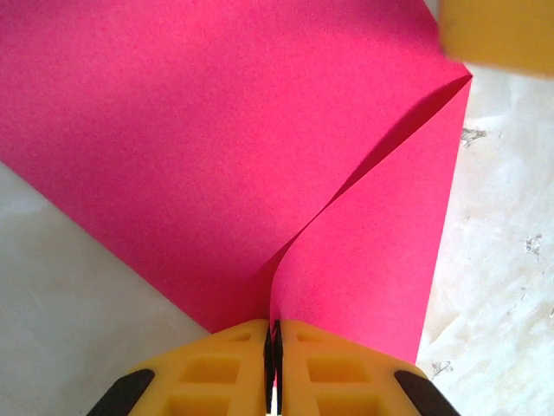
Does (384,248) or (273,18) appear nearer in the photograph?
(273,18)

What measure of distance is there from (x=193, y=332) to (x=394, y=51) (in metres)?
0.087

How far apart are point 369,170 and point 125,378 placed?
0.073 metres

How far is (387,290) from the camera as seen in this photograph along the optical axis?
0.337 feet

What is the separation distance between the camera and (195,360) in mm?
70

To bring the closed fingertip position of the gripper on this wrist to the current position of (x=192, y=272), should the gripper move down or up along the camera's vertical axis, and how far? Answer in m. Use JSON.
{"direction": "up", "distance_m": 0.020}

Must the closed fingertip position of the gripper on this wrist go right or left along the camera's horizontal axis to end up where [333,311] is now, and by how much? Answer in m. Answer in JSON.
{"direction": "right", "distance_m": 0.017}

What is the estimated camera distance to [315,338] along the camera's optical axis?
7.8cm

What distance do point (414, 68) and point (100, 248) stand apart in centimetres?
8.9

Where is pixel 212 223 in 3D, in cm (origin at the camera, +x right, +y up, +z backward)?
(-1.4, -0.3, -8.0)

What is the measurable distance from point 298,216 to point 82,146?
2.00 inches

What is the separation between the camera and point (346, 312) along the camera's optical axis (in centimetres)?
9.9

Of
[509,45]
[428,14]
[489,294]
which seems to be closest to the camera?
[509,45]

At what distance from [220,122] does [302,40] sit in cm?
2.7

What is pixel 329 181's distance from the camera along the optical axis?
0.088 meters

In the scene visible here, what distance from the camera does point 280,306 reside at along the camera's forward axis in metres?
0.091

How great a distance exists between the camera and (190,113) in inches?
2.89

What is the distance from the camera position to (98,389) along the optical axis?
8.1 centimetres

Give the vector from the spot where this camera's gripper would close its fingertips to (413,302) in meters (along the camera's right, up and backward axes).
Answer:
(0.045, 0.005, -0.014)

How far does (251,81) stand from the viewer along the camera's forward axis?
0.076 m

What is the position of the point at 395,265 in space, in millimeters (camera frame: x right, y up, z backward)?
(37, -16, -102)

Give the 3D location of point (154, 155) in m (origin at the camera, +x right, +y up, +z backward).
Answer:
(-0.025, 0.012, -0.073)

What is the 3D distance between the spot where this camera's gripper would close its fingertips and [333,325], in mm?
18

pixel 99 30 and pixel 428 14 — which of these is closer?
pixel 99 30

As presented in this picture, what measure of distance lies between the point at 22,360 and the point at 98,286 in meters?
0.022

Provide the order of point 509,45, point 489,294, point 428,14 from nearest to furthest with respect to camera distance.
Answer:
1. point 509,45
2. point 428,14
3. point 489,294

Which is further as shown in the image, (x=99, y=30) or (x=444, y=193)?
(x=444, y=193)
